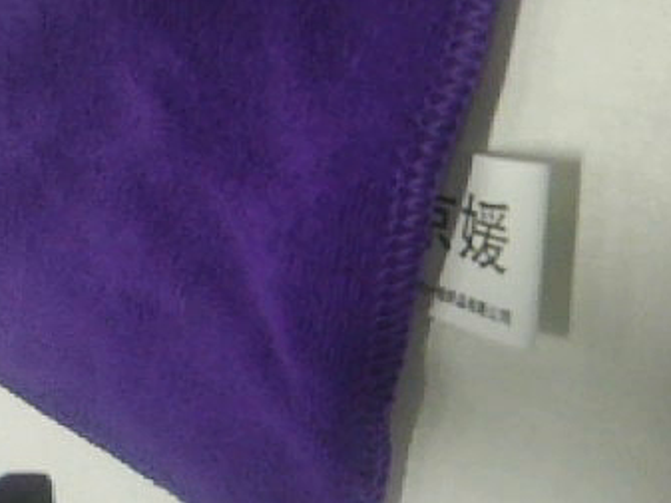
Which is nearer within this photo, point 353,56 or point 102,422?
point 353,56

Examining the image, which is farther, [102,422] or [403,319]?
[102,422]

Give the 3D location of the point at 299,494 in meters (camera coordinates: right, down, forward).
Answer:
(-0.006, 0.039, 0.160)

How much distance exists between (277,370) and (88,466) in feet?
0.219

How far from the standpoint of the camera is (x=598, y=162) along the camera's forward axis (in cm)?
12.0

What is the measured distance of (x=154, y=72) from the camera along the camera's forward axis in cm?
16.7

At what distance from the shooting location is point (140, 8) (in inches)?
6.46

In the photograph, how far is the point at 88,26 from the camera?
17.3cm

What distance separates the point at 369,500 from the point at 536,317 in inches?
1.76

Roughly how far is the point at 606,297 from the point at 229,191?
0.065 meters

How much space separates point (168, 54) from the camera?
0.537 ft

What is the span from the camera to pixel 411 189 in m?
0.135

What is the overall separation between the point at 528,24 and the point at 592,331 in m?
0.039

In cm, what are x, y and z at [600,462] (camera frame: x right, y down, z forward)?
(3.5, 2.8, 12.8)

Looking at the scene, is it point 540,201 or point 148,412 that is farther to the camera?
point 148,412

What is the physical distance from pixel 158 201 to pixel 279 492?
53mm

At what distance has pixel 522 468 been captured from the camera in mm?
136

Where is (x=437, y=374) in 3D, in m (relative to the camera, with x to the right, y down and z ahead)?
(0.015, 0.018, 0.143)

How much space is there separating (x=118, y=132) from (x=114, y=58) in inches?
0.49

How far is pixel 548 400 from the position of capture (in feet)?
0.430

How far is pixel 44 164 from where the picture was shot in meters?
0.188
